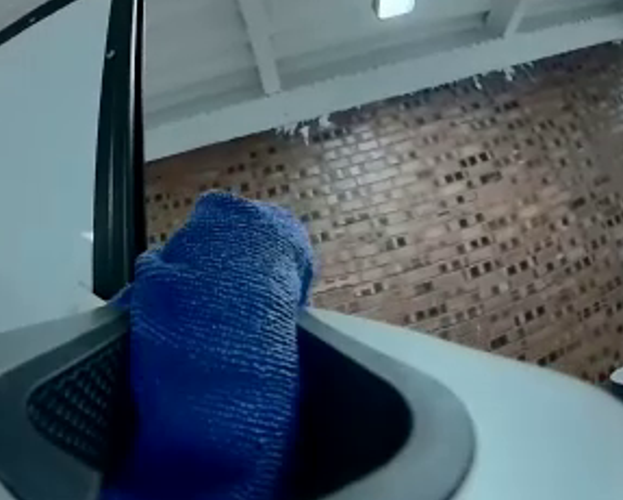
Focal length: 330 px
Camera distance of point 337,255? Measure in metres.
1.58m.

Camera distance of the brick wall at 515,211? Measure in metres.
1.59m.

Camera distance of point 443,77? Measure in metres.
1.68m.

